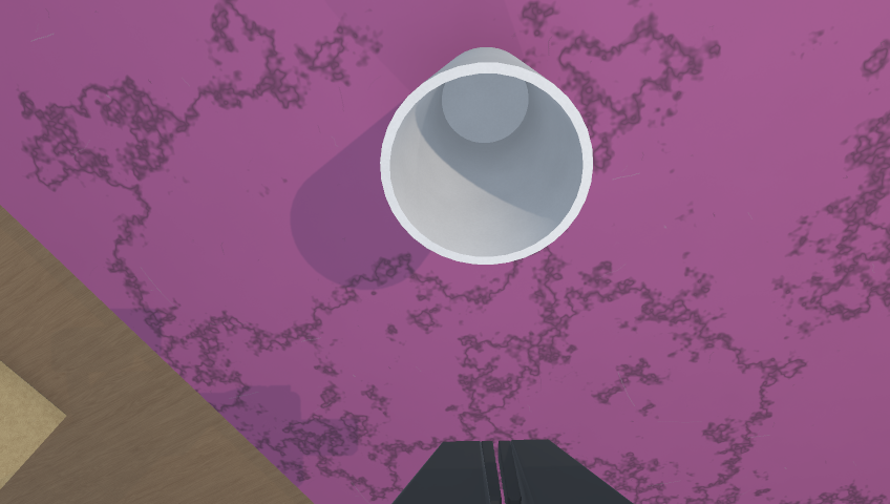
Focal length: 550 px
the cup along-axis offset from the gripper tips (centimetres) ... 15.5
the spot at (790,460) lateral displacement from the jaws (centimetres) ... right 21.3
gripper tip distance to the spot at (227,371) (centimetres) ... 28.1
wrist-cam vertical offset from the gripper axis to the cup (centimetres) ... up 3.7
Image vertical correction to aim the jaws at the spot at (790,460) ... down
